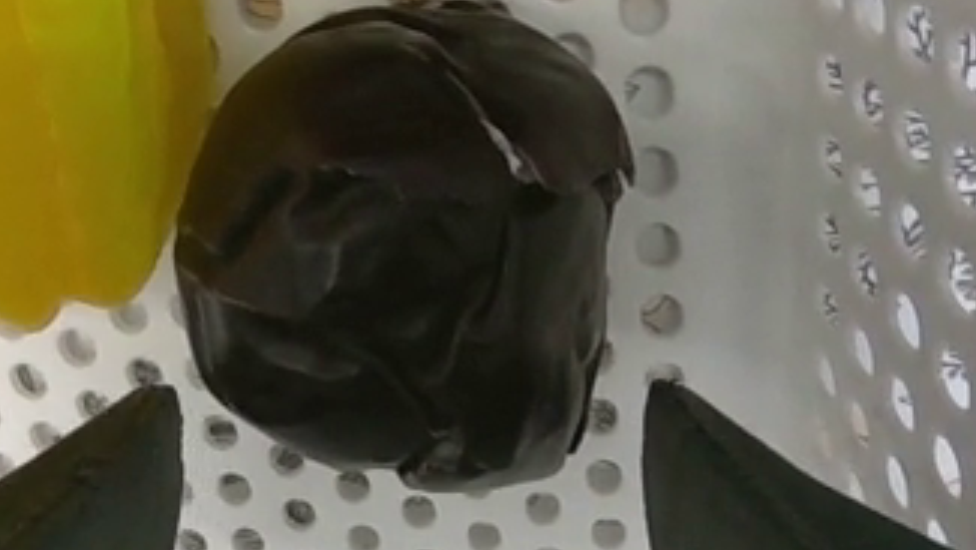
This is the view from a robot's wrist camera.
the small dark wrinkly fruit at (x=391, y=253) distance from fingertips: 37 millimetres
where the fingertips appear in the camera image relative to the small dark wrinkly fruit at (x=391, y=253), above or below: below
